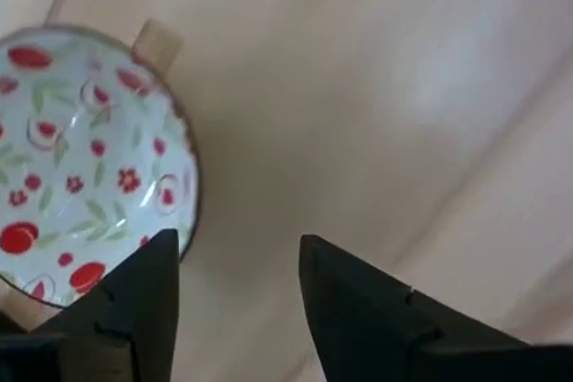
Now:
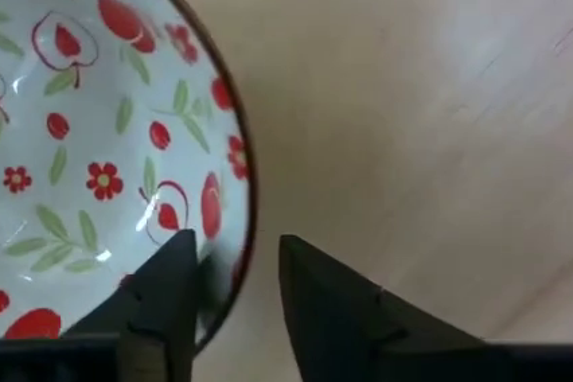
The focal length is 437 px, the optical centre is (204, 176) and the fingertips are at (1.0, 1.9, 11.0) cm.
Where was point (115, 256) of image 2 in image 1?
[137, 226]
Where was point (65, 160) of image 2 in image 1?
[103, 169]
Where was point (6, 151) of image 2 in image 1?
[67, 166]
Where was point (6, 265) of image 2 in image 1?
[70, 237]
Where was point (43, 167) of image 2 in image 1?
[90, 175]
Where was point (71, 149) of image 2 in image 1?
[107, 162]
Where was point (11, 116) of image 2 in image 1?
[70, 143]
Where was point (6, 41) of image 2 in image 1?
[65, 99]
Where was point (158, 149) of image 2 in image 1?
[158, 155]
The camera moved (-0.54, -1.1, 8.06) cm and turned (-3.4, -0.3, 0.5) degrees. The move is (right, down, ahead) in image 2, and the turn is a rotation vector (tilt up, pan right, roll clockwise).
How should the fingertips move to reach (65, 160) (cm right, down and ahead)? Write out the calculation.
Match in image 1: (103, 169)
Lens distortion: small
Without the rotation = (103, 169) rotated by (3.4, 0.3, -0.5) degrees = (105, 144)
Disparity in x = 105 - 65 = 40 px
Pixels from centre = 105 - 204 = -99 px
Depth = (focal length * move right - pixels from centre * move ahead) / disparity = (437 * (-0.54) - (-99) * 8.06) / 40 = (-235.98 - (-797.94)) / 40 = 561.96 / 40 = 14.0 cm
Right of the camera = (x - centre x) * depth / focal length = (65 - 204) * 14.0 / 437 = -4.5 cm
Down from the camera = (y - centre y) * depth / focal length = (160 - 176) * 14.0 / 437 = -0.5 cm
Offset = (right, down, depth) - fingertips = (-4.5, -0.5, 14.0) - (1.0, 1.9, 11.0) = (-5.5, -2.4, 3.0) cm
Is that point where the fingertips would close? no
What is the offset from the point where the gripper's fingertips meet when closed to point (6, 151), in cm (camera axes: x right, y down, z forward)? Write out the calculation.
Match in image 1: (67, 166)
Lens distortion: small
Without the rotation = (67, 166) rotated by (3.4, 0.3, -0.5) degrees = (69, 141)
Disparity in x = 69 - 6 = 63 px
Pixels from centre = 69 - 204 = -135 px
Depth = (focal length * move right - pixels from centre * move ahead) / disparity = (437 * (-0.54) - (-135) * 8.06) / 63 = (-235.98 - (-1088.1)) / 63 = 852.12 / 63 = 13.5 cm
Right of the camera = (x - centre x) * depth / focal length = (6 - 204) * 13.5 / 437 = -6.1 cm
Down from the camera = (y - centre y) * depth / focal length = (151 - 176) * 13.5 / 437 = -0.8 cm
Offset = (right, down, depth) - fingertips = (-6.1, -0.8, 13.5) - (1.0, 1.9, 11.0) = (-7.1, -2.7, 2.5) cm
Is that point where the fingertips would close? no
